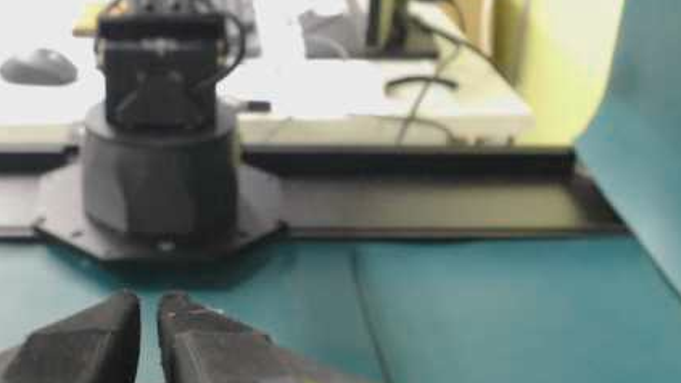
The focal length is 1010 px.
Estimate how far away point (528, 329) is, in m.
0.711
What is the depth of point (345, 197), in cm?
90.4
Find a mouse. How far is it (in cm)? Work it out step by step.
Pixel: (37, 68)
Endpoints: (0, 67), (76, 67)
Size in the image = 76 - 0 = 76 px
True size ≈ 10.2 cm
Distance = focal length * true size / size in the image = 1010 * 10.2 / 76 = 135.6 cm
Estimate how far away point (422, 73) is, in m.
1.412
